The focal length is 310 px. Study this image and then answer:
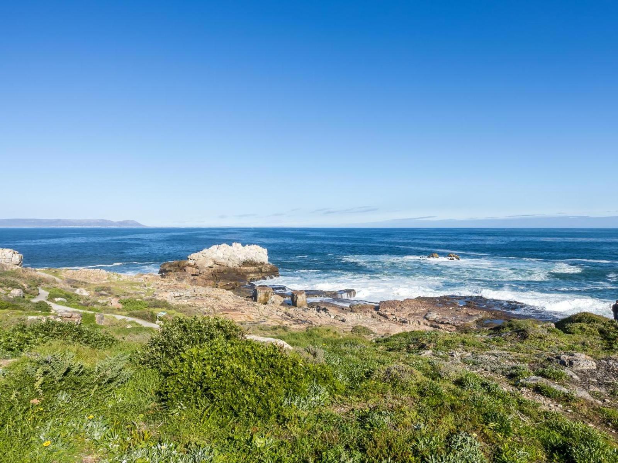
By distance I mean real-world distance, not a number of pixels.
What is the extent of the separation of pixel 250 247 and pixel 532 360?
4794 cm

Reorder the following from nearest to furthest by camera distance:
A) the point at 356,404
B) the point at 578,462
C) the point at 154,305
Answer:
the point at 578,462 → the point at 356,404 → the point at 154,305

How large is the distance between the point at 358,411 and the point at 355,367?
9.88ft

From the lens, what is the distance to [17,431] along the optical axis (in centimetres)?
469

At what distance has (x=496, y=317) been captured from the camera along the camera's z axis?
2802 cm

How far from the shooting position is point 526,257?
68.2 metres

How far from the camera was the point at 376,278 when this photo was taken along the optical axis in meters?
46.1

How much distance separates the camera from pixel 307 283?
44625 millimetres

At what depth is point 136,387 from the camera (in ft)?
21.9

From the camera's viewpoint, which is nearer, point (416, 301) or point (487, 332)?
point (487, 332)

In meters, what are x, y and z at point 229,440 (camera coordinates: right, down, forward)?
(-1.37, 3.62, 5.29)

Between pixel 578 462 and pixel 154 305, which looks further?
pixel 154 305

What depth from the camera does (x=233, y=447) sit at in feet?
16.7

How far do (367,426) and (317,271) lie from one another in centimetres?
4821

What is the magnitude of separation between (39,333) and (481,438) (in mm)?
12549

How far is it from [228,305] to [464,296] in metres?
26.4

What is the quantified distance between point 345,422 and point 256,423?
1721 millimetres

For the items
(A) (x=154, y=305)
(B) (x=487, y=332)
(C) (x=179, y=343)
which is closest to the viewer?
(C) (x=179, y=343)

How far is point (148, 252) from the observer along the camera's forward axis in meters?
79.2

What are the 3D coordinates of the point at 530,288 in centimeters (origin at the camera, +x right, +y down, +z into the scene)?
(2743, 702, 3800)

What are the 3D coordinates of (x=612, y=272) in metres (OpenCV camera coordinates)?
(45.86, 6.21, 46.25)

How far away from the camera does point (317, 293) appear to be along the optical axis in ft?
124

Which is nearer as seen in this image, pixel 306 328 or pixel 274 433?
pixel 274 433
